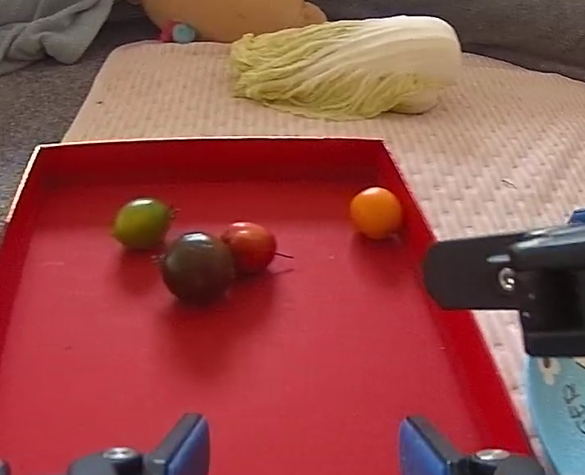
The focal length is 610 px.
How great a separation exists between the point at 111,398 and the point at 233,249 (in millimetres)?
106

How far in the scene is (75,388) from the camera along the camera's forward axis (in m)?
0.275

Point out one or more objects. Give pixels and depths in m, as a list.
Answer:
- red tray (0, 301): 0.295 m
- green tomato (141, 223): 0.345 m
- orange tomato (375, 211): 0.369 m
- ribbed napa cabbage (349, 67): 0.498 m
- dark purple tomato (198, 267): 0.311 m
- blue plate (566, 416): 0.277 m

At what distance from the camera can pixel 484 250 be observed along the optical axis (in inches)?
5.80

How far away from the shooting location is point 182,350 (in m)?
0.300

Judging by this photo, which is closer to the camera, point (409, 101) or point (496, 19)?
point (409, 101)

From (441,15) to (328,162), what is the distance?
1.124 ft

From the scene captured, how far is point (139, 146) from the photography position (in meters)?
0.396

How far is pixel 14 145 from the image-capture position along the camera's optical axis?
45.6cm

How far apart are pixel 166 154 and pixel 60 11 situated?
31.0 cm

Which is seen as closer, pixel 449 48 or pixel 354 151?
pixel 354 151

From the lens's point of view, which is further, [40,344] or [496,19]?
[496,19]

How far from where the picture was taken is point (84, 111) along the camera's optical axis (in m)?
0.494

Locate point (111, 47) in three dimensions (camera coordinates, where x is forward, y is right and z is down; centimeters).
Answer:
(62.3, -19.6, -20.9)

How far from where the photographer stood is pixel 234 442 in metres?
0.261

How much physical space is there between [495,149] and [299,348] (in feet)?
0.890

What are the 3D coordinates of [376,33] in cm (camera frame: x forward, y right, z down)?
(50.0, 7.1, -17.6)

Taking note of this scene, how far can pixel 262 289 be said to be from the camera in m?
0.340
